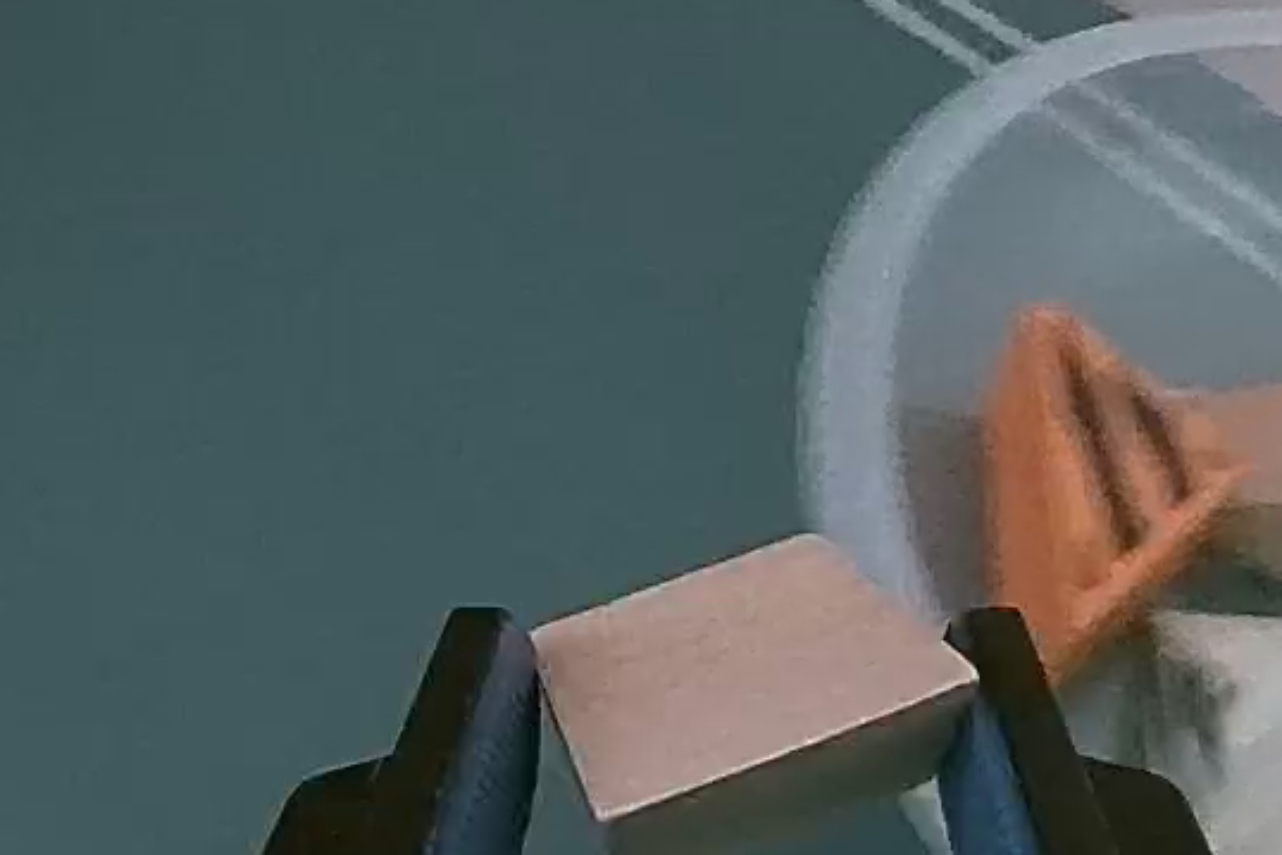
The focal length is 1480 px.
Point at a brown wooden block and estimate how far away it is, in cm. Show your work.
Location: (761, 694)
Opposite edges: (573, 764), (930, 628)
Apparent span = √((930 - 573)² + (764 - 628)²) = 382 px
Physical span ≈ 2.9 cm
Distance from the camera = focal length · physical span / apparent span = 1480 · 2.9 / 382 = 11.2 cm
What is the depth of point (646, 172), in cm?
26.9
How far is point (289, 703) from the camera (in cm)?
18.5
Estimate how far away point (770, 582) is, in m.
0.124
